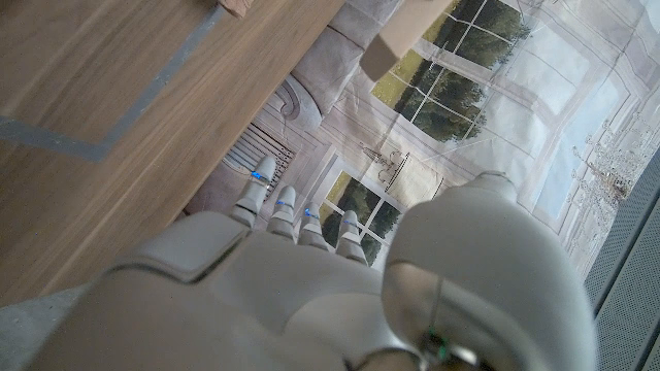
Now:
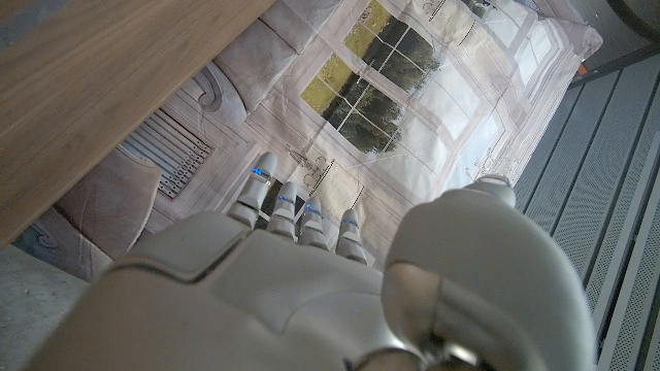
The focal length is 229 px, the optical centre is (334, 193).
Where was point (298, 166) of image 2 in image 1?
[372, 162]
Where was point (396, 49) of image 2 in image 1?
[473, 25]
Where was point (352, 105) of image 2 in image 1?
[425, 94]
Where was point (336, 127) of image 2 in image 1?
[409, 119]
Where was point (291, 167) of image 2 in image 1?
[365, 164]
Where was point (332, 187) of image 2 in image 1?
[409, 181]
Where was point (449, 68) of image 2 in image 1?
[543, 32]
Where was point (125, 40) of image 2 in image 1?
[232, 66]
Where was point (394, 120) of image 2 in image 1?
[476, 102]
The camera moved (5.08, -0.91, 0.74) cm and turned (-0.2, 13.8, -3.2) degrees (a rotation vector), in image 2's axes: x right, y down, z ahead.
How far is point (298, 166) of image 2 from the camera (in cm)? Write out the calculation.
In image 1: (372, 162)
Lens distortion: small
Without the rotation = (372, 162) rotated by (0.2, -13.8, 3.2) degrees = (318, 162)
Disparity in x = 318 − 298 = 20 px
Pixels from centre = 318 − 334 = -16 px
Depth = (focal length × move right − pixels from centre × move ahead) ÷ disparity = (229 × 5.08 − (-16) × 0.74) ÷ 20 = (1163.32 − (-11.84)) ÷ 20 = 1175.16 ÷ 20 = 58.8 cm
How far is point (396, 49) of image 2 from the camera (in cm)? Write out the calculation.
In image 1: (473, 25)
Lens distortion: small, but non-square pixels can throw off triangulation
Estimated depth ≈ 62.8 cm
